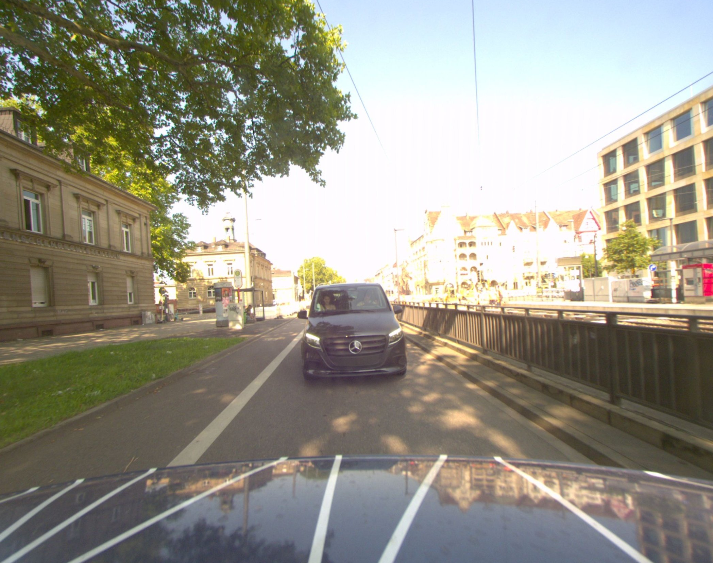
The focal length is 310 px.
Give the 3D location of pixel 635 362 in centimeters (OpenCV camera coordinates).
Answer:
(255, 76, 297)

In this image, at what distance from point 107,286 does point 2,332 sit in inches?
273

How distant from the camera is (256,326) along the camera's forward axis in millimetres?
18756

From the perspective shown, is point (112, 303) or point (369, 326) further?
point (112, 303)

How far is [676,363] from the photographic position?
104 inches

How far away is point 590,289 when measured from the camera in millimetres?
23057

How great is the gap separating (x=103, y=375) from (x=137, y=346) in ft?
15.1

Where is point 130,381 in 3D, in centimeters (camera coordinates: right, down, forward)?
(-474, 209, 608)

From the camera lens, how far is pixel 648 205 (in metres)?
38.4

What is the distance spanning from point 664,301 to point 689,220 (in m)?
25.1

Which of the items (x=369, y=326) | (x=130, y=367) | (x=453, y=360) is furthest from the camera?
(x=130, y=367)

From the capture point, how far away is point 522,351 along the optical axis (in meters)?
4.76

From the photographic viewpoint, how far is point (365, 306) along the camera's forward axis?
24.1ft

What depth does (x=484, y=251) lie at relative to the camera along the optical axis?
82032mm

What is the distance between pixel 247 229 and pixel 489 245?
7123cm

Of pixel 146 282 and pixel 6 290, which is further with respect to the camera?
pixel 146 282

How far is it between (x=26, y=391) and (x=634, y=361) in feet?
30.8

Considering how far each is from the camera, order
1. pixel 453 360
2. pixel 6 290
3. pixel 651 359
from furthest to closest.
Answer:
pixel 6 290 → pixel 453 360 → pixel 651 359

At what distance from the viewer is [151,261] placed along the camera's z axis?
24505 millimetres

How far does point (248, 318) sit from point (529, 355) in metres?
19.6

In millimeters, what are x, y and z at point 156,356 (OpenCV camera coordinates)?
(-6014, 2255, 8824)

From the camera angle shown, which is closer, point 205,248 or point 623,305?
point 623,305

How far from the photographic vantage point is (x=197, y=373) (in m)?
7.16
